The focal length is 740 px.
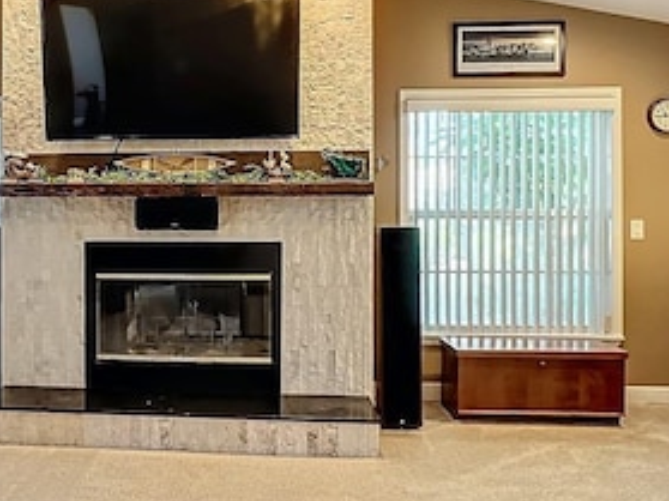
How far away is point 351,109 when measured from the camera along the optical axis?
4475 millimetres

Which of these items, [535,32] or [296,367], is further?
[535,32]

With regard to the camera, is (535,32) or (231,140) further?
(535,32)

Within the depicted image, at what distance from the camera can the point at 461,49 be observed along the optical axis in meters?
5.28

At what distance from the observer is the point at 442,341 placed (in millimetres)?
5200

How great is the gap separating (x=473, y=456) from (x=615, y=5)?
10.1ft

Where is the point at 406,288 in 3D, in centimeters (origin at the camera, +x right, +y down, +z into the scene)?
(39, 22, 452)

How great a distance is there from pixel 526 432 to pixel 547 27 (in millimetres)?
2683

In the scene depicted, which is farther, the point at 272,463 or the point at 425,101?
the point at 425,101

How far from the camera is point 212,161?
4.33m

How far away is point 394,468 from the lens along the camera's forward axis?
3.94m

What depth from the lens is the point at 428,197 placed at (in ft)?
17.5

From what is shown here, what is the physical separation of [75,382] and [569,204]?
3.49 metres

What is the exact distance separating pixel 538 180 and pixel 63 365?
3396 millimetres

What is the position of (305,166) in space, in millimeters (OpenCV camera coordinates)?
(-196, -508, 4460)

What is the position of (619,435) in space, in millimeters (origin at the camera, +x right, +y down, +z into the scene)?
(1612, 1065, 4739)

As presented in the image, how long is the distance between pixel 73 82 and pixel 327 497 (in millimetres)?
2750

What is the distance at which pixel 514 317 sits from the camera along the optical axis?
540 cm

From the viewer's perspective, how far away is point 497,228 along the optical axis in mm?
5368

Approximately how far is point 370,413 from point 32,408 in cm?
188

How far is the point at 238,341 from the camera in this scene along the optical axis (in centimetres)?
458
